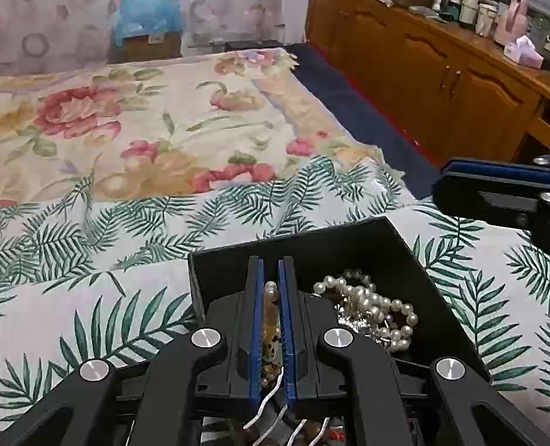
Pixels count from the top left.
How far into the scene is the palm-leaf sheet @ (37,306), counting from the camera, in centimeters?
20.5 cm
How far into the scene is the spot at pixel (528,135), counting from the camera, in centimeters?
104.2 cm
How far into the scene is the black jewelry tray @ (330,241), counting from the camera, in centimeters?
22.1 cm
How far into the scene is the spot at pixel (455,37), counting from the camera, in centimeters?
118.3 cm
How far into the scene is the spot at pixel (301,2), counting from the camera, in centimeters?
192.3 cm
How far into the scene is the spot at pixel (415,119), counting from the camera, in centimeters?
150.5 cm
